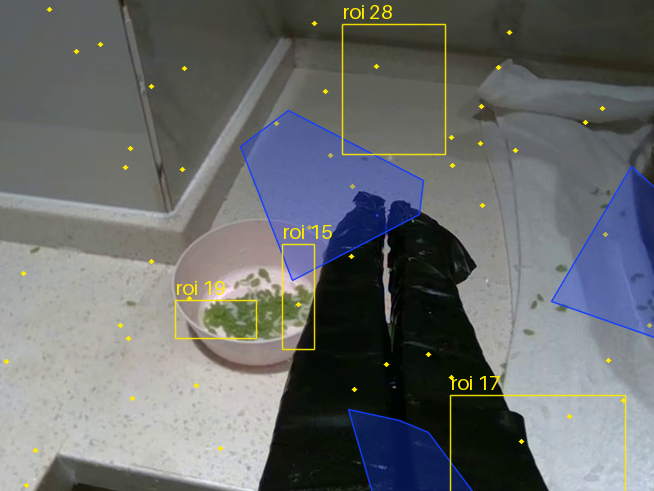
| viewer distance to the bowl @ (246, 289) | 0.425 m. |
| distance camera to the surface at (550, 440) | 0.335 m. |
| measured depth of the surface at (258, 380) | 0.371 m. |
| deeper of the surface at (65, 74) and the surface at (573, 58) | The surface at (573, 58). |
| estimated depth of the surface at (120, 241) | 0.442 m. |
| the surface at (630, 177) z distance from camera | 0.544 m. |
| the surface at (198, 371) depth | 0.374 m. |
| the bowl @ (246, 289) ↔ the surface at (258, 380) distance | 0.082 m. |
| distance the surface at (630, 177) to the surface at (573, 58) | 0.227 m. |
